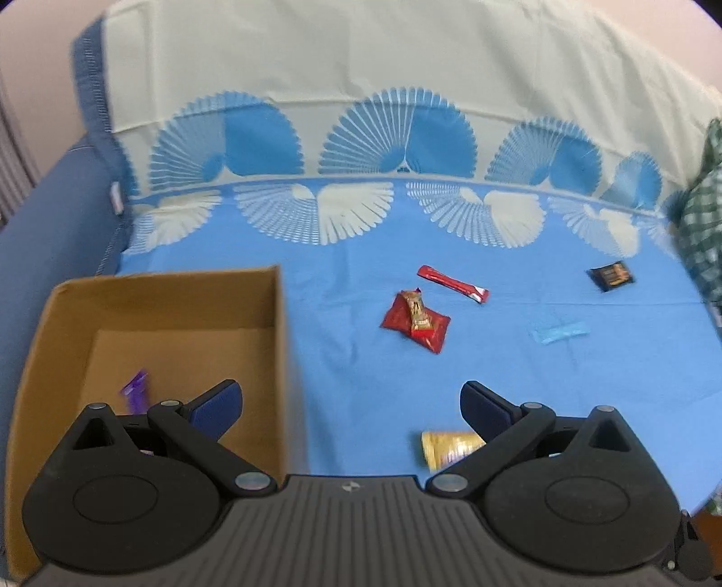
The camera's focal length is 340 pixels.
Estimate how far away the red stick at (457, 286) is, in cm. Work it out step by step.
True span ≈ 10.4 cm
Edges: (418, 270), (487, 298)
Apparent span = sqrt((487 - 418)^2 + (298 - 270)^2) = 74 px
Depth = focal length * true span / apparent span = 340 * 10.4 / 74 = 47.8 cm
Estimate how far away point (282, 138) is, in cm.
47.7
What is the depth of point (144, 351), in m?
0.345
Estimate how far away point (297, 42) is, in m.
0.375
